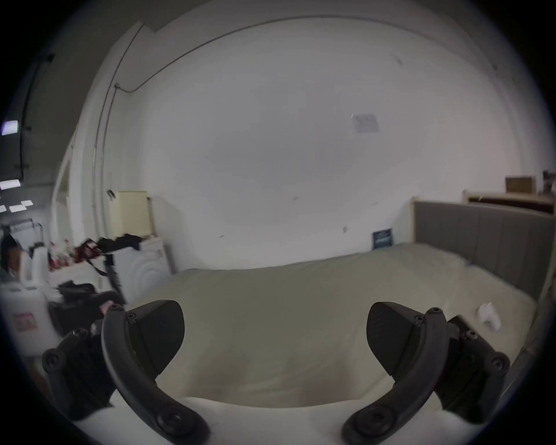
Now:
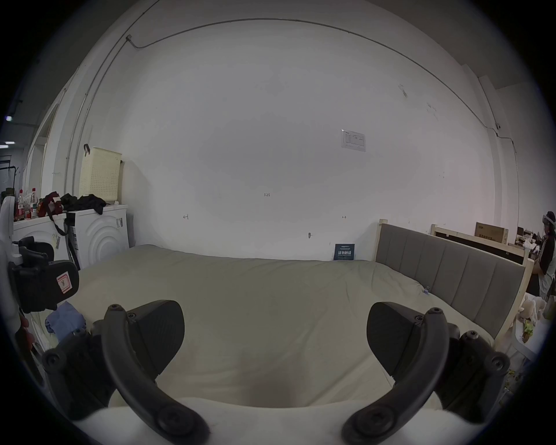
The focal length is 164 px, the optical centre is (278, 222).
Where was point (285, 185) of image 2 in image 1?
[310, 186]
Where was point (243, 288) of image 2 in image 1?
[288, 294]
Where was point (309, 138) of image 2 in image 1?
[320, 133]
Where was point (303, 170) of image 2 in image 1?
[323, 167]
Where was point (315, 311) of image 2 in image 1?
[361, 305]
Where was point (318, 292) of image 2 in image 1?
[362, 285]
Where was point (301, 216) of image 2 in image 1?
[332, 212]
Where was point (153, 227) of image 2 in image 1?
[192, 252]
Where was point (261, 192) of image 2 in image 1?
[289, 198]
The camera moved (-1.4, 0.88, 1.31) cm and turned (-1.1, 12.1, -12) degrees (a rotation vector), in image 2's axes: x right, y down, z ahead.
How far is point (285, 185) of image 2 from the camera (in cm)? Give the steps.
In image 1: (310, 186)
Lens distortion: small
Without the rotation = (310, 186) rotated by (1.1, -12.1, 12) degrees = (282, 187)
Parallax in x = 282 - 285 = -3 px, too small to triangulate
Depth by eye ≈ 118.3 cm
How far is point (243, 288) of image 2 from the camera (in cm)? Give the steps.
In image 1: (288, 294)
Lens distortion: small
Without the rotation = (288, 294) rotated by (1.1, -12.1, 12) degrees = (238, 288)
Parallax in x = 238 - 243 = -5 px, too small to triangulate
Depth by eye ≈ 72.6 cm
